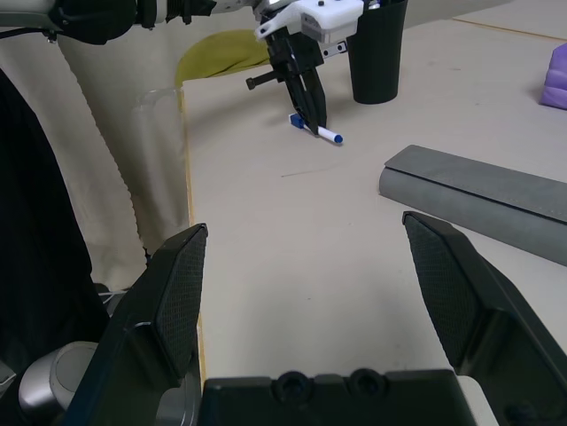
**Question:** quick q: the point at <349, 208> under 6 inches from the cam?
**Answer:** No.

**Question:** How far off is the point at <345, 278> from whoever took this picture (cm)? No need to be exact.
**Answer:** I'd estimate 26 centimetres.

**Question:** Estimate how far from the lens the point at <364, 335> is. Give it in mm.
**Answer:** About 223 millimetres from the camera.

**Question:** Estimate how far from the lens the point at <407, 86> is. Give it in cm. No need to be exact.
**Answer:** That's 52 centimetres.

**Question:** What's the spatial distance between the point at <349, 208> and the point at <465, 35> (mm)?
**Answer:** They're about 552 millimetres apart.

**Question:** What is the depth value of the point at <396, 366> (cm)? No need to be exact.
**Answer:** About 20 centimetres.

